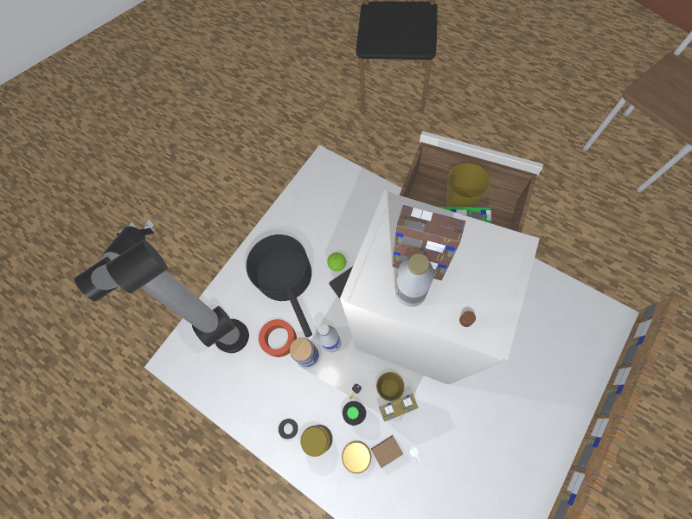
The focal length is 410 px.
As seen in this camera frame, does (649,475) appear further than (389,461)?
Yes

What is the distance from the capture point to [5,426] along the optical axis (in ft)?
7.010

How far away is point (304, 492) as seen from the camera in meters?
1.187

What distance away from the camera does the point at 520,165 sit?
0.868m

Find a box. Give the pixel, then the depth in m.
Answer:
(387, 451), 1.165 m

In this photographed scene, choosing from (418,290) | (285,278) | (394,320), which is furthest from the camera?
(285,278)

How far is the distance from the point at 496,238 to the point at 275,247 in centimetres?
84.5

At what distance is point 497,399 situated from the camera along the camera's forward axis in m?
1.239

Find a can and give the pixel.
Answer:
(356, 457)

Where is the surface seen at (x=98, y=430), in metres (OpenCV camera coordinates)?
(-1.265, 0.872, 2.097)

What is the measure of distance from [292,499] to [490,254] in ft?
5.574

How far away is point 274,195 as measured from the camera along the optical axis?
251.2cm

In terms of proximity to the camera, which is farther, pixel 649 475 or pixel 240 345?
pixel 649 475

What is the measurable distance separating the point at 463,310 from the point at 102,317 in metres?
2.240

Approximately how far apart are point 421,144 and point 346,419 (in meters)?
0.746

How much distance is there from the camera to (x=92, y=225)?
2.528 meters

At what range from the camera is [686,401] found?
77.04 inches

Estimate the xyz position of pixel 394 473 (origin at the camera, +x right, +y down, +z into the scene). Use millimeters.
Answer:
(141, 619, 1188)

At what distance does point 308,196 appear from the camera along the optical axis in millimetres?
1531
